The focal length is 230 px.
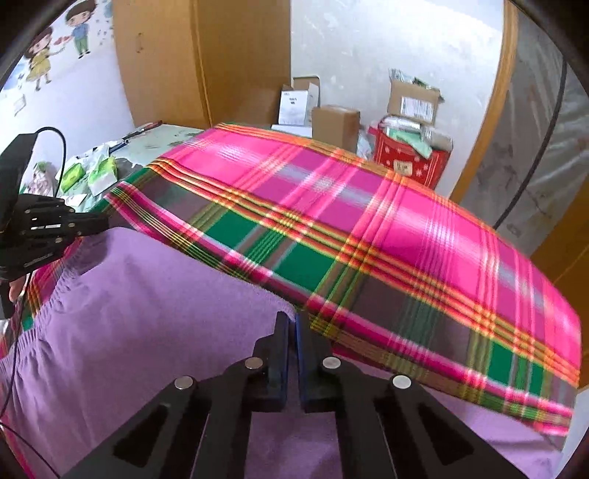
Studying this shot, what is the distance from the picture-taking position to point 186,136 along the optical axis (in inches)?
24.69

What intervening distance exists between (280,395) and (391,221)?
0.634ft

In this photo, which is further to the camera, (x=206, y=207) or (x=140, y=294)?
(x=206, y=207)

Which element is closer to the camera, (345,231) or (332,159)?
(345,231)

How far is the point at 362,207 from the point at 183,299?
0.607 ft

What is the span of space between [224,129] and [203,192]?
18.1 cm

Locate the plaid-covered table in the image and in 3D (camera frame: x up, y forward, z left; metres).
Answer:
(386, 228), at (0.029, 0.203, -0.090)

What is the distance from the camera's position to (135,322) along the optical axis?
0.449 ft

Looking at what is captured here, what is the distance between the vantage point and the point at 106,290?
0.492 feet

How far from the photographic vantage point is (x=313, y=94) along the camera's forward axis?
86.5 cm

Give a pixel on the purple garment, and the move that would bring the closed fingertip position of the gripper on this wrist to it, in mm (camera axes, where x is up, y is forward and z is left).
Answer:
[140,313], offset (-5, 12, 118)

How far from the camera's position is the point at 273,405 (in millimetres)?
65

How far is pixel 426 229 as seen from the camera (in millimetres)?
203

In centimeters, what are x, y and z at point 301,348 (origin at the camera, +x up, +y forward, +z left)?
(-3.7, 8.9, -0.4)

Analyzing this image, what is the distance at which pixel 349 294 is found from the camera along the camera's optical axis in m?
0.164

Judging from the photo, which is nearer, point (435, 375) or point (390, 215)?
point (435, 375)

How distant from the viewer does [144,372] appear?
0.379 ft

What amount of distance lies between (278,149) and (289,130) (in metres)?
0.793

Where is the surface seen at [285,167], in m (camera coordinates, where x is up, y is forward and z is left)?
(0.112, 0.261, 0.008)
